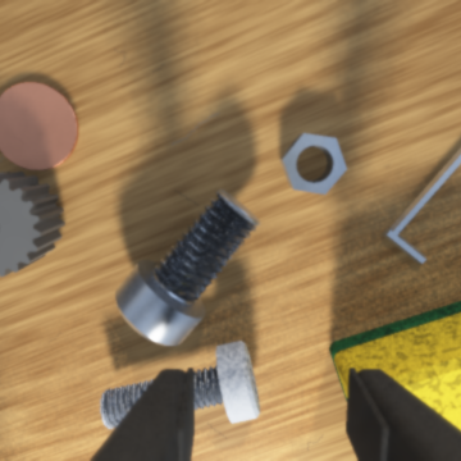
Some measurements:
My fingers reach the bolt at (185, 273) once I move 0.022 m left, 0.027 m up and 0.017 m forward.
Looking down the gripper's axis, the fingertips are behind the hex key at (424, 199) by 0.032 m.
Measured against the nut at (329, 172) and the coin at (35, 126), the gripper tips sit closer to the nut.
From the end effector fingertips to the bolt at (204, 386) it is 0.029 m.
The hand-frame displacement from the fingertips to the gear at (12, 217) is 0.069 m left, 0.042 m up and 0.019 m forward.
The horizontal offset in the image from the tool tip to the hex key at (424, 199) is 0.048 m right.
